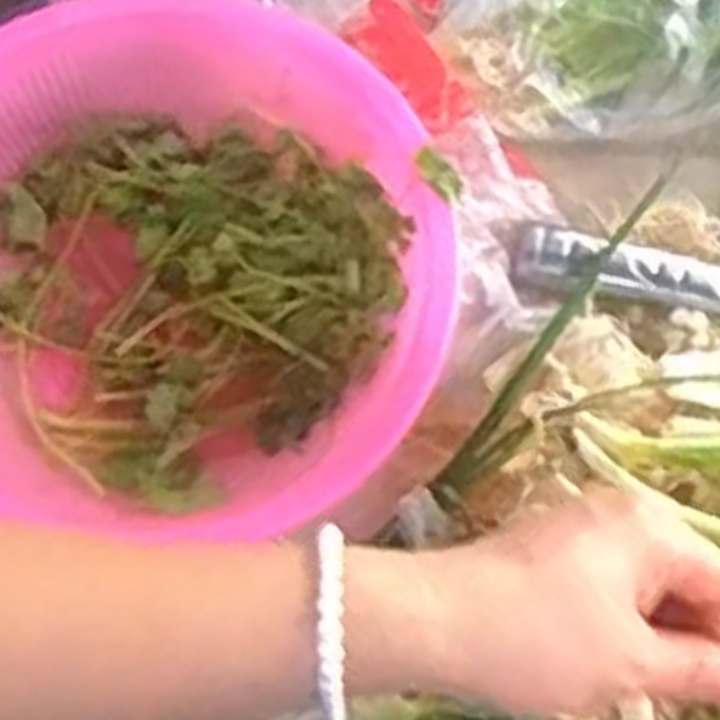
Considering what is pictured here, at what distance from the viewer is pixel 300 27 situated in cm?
60.2

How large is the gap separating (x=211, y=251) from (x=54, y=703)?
0.986 ft

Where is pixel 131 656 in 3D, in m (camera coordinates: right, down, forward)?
(-0.057, 0.074, 0.358)

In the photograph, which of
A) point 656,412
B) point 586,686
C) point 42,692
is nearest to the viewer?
point 42,692

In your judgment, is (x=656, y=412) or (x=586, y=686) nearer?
(x=586, y=686)

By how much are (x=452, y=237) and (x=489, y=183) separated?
7.4 cm

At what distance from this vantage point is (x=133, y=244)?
0.630 m

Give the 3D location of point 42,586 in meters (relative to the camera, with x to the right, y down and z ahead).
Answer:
(-0.076, 0.054, 0.343)

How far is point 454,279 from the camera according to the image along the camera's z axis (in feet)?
1.854

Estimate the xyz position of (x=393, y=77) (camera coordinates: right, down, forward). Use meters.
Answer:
(0.015, -0.125, 0.606)

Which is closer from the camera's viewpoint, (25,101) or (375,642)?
(375,642)

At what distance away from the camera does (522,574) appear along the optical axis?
394mm

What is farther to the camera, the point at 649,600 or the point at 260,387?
the point at 260,387

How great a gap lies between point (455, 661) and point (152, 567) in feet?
0.292

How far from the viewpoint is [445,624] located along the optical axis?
38.0 centimetres

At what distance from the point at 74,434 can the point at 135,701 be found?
254mm

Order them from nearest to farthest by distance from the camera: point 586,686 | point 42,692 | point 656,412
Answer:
point 42,692 < point 586,686 < point 656,412

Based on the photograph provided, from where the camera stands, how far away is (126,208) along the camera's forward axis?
0.630m

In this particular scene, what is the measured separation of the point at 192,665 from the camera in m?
0.366

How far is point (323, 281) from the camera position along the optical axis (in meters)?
0.619

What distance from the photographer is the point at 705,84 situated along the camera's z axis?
64.7 centimetres

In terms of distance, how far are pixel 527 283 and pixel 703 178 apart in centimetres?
12.1
